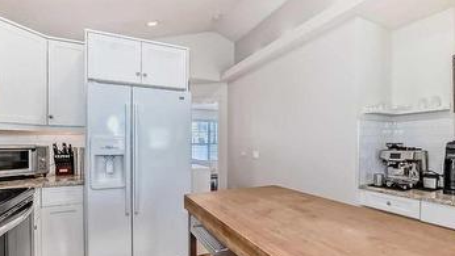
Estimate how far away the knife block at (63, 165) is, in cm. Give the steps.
Edge pixels: (64, 153), (64, 175)
Real size ≈ 21.4 cm
Size in the image = 175 - 153 = 22 px
Focal length ≈ 280 px
Distance = focal length * real size / size in the image = 280 * 21.4 / 22 = 272.4 cm
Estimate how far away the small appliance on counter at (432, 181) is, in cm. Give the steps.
Edge pixels: (421, 180), (441, 180)
Real size ≈ 16.3 cm
Size in the image = 441 - 421 = 20 px
Distance = focal length * real size / size in the image = 280 * 16.3 / 20 = 228.2 cm
